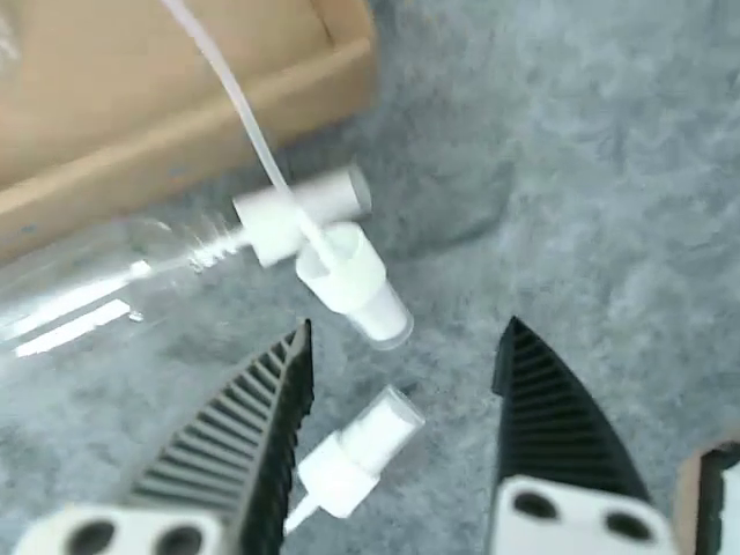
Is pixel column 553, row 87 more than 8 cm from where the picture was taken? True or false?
True
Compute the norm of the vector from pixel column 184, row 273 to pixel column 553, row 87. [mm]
It comes to 138 mm.
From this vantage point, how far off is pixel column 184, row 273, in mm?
177 mm.
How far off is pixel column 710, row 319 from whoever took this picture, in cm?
Pixel column 710, row 319 sits about 17.6 cm away.
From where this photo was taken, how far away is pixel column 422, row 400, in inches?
7.0 in, roughly.
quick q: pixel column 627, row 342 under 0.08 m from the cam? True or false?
False
